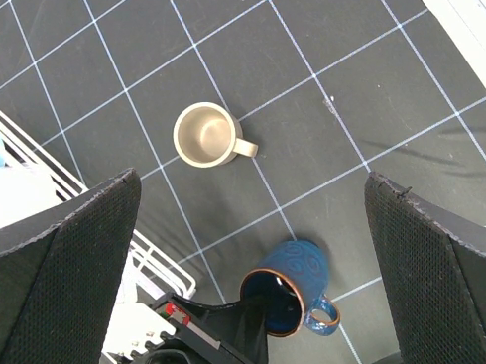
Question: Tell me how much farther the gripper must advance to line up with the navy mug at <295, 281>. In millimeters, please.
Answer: approximately 30 mm

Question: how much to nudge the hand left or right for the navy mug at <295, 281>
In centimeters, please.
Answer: right: 3.5 cm

